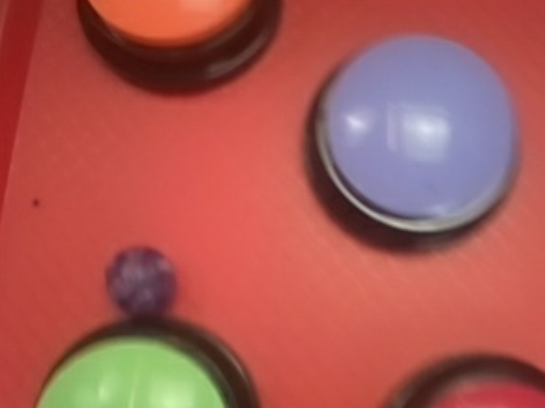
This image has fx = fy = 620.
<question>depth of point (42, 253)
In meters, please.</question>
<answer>0.258 meters</answer>
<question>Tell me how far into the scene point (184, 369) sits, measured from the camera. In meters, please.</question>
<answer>0.217 meters</answer>
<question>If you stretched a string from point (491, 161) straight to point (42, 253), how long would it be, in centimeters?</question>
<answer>18.0 centimeters</answer>
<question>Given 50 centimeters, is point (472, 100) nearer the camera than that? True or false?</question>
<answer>true</answer>
